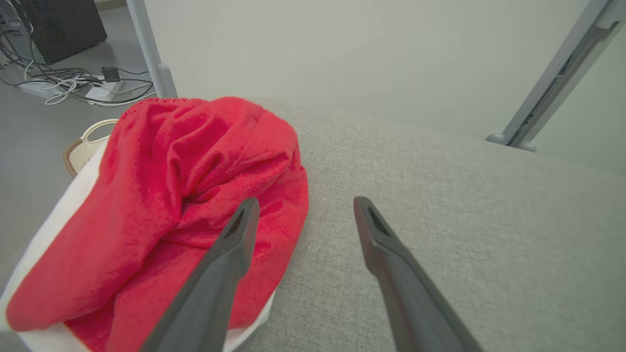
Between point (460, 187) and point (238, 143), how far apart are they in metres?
0.201

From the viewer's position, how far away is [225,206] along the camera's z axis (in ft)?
0.397

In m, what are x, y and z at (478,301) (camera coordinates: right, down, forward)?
(0.100, 0.069, 0.143)

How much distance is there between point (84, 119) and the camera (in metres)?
0.903

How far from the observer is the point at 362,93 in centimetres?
61.1

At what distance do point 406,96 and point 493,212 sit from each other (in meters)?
0.466

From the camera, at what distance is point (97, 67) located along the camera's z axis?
1.213 metres

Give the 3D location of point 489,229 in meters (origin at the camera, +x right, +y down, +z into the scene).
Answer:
(0.138, 0.032, 0.185)

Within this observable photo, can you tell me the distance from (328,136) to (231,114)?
0.160m

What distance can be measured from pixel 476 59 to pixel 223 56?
2.010 feet

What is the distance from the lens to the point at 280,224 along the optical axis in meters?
0.139

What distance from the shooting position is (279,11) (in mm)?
537

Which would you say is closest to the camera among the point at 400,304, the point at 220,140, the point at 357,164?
the point at 400,304

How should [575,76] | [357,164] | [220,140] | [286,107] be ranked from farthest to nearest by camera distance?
[575,76] > [286,107] > [357,164] > [220,140]

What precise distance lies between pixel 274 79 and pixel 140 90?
2.759 feet

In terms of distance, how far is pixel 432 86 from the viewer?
0.555 metres

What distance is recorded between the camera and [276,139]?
0.440 feet

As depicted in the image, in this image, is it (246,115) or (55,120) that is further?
(55,120)

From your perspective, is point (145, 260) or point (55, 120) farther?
point (55, 120)

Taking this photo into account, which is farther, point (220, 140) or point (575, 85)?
point (575, 85)

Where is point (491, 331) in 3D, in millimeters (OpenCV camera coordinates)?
(100, 81, 131)

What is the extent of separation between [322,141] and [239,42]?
513mm

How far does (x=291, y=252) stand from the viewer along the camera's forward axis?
138mm
